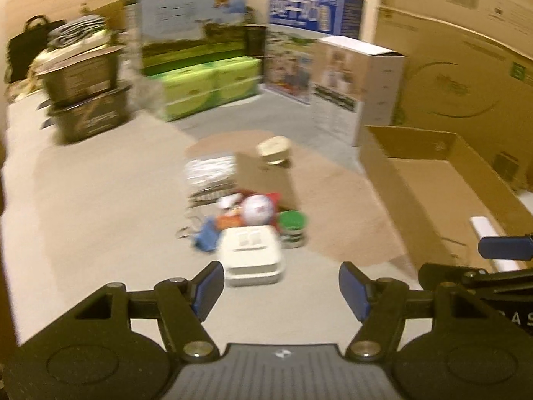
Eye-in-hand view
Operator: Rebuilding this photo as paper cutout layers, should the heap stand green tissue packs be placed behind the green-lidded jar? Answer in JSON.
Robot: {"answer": "yes"}
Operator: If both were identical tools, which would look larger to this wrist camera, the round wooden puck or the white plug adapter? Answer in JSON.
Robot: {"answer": "the white plug adapter"}
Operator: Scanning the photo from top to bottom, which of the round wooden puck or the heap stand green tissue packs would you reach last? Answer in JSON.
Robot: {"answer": "the round wooden puck"}
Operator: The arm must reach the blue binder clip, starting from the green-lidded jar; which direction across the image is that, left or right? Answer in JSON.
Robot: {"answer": "left"}
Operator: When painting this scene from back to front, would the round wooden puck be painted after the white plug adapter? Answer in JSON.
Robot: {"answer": "no"}
